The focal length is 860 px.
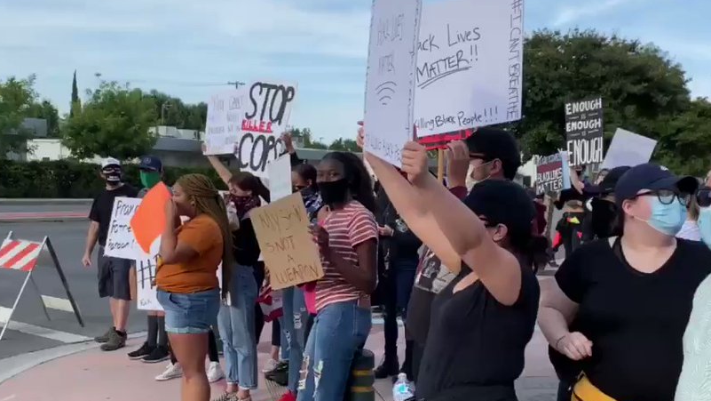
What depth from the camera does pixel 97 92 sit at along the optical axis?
179 feet

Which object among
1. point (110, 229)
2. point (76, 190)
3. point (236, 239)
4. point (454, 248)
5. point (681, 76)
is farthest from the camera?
point (76, 190)

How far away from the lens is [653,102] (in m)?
32.5

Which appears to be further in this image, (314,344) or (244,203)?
(244,203)

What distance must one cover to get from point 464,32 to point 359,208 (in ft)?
3.78

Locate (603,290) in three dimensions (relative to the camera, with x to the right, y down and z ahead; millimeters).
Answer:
(916, 331, 3126)

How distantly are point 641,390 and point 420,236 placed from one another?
0.97 metres

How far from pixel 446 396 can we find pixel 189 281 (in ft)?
10.1

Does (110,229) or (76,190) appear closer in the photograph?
(110,229)

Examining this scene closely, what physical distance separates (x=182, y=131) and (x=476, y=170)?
233 ft

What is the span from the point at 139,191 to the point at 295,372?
136 inches

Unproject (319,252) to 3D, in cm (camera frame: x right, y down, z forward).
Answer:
(-19, 27, 454)

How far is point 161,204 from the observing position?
6.53m

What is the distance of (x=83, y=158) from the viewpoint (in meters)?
53.4

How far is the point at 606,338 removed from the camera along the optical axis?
10.1ft

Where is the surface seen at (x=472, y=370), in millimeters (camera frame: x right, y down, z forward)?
(381, 551, 2756)

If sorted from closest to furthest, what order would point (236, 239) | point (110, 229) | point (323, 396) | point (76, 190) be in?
point (323, 396) → point (236, 239) → point (110, 229) → point (76, 190)

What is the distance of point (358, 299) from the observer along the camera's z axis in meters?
4.60

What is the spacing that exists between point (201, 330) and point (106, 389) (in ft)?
7.46

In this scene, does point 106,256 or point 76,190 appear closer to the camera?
point 106,256

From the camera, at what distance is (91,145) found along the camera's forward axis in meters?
51.8

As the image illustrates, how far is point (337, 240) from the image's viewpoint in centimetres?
464

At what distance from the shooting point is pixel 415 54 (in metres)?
2.69
